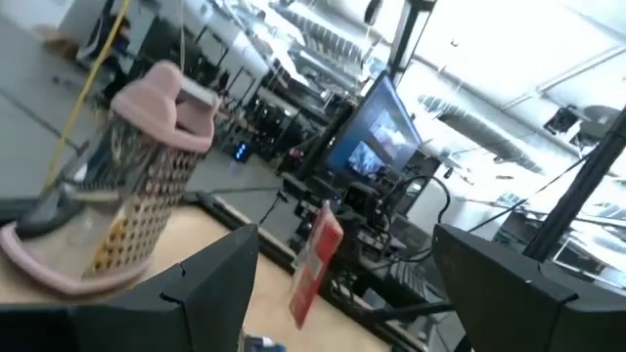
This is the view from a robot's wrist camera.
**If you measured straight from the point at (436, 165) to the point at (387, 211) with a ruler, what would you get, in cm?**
That's roughly 526.3cm.

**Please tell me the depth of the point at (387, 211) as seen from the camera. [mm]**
Maybe 590mm.

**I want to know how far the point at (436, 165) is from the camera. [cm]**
I'd estimate 546.6cm.

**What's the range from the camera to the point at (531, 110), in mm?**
Roughly 4465mm from the viewpoint.

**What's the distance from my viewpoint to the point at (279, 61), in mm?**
It's 5559mm away.

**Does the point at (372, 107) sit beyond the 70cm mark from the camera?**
yes

